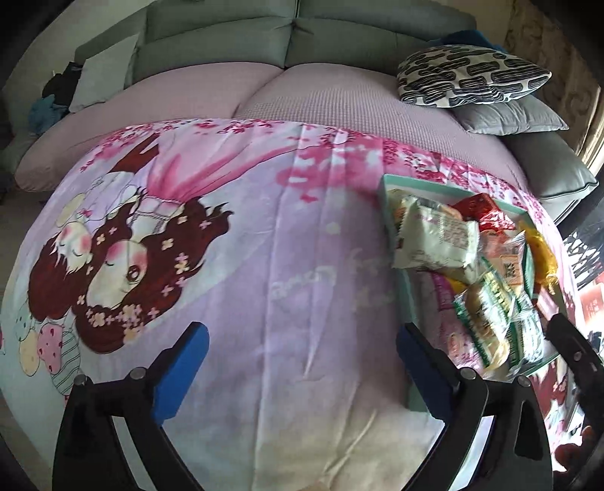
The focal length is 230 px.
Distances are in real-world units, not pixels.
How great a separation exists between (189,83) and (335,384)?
76.1 cm

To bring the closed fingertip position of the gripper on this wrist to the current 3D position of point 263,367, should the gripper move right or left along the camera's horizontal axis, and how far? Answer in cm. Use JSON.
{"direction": "left", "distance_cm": 2.7}

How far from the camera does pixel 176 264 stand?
189 mm

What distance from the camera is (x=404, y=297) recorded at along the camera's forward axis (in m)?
0.164

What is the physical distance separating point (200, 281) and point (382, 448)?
200 millimetres

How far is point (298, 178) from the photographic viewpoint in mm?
251

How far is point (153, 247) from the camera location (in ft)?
0.644

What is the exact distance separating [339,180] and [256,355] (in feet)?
0.664

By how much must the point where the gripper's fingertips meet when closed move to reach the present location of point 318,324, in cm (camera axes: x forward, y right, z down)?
(4.0, 1.4, 1.4)

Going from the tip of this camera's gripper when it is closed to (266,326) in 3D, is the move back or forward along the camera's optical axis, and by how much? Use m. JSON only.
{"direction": "forward", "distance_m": 0.037}

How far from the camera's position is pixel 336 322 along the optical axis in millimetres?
172

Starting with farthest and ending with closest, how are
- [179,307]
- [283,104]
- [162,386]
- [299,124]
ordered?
[283,104] → [299,124] → [179,307] → [162,386]

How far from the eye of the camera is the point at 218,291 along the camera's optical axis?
7.07 inches

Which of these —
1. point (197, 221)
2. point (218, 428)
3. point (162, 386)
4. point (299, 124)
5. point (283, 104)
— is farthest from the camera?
point (283, 104)

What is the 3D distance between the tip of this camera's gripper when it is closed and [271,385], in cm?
6.0

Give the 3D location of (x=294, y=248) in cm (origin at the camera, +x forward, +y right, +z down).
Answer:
(20.3, -0.6, -1.0)

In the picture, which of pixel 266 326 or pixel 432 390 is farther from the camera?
pixel 266 326

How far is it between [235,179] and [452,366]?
25.8 cm

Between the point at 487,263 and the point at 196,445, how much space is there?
0.276m

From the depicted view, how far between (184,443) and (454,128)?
64.7 centimetres

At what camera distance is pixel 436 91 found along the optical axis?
346 mm

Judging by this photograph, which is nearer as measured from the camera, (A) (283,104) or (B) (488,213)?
(B) (488,213)

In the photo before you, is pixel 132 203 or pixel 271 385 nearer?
pixel 271 385

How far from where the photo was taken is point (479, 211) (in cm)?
19.8

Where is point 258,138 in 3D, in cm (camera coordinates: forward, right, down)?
(29.1, -5.9, -17.1)

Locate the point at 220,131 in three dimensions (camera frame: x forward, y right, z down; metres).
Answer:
(0.299, -0.122, -0.195)

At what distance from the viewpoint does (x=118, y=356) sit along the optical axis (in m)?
0.141
